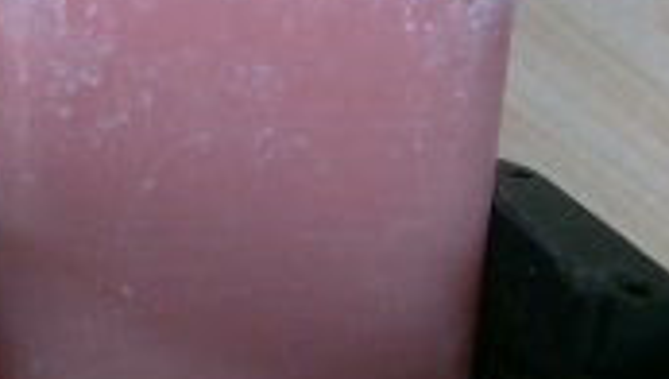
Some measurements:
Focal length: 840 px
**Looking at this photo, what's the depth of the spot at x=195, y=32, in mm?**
73 mm.

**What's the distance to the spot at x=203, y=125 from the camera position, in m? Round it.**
0.08 m.

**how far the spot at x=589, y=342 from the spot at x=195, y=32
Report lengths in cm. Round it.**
4 cm.

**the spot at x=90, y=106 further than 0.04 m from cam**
Yes.

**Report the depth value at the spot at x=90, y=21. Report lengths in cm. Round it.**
7 cm.

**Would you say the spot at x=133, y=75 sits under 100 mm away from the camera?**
Yes.

